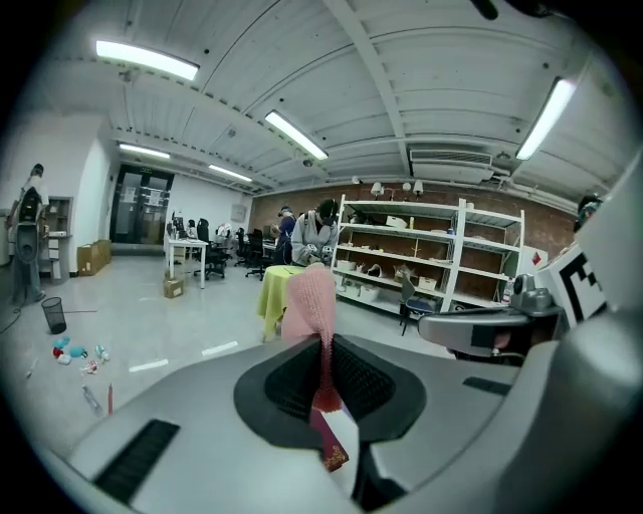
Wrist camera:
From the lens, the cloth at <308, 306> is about 10.4 cm away.
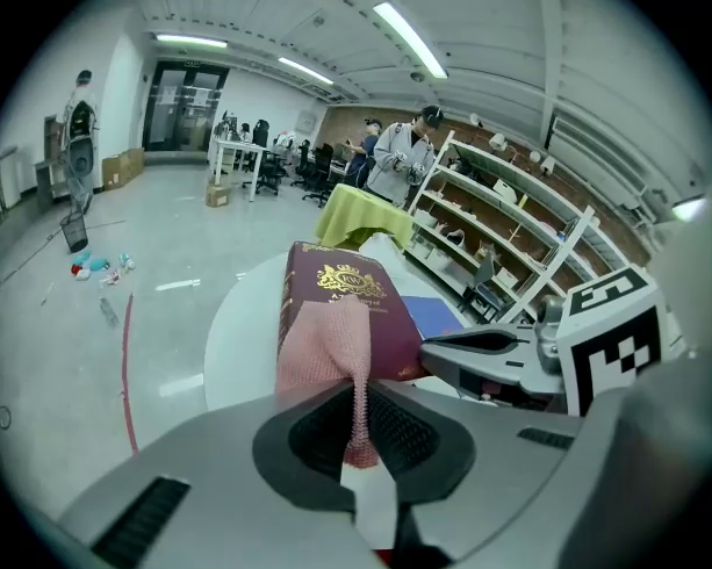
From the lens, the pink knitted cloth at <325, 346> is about 10.8 cm away.
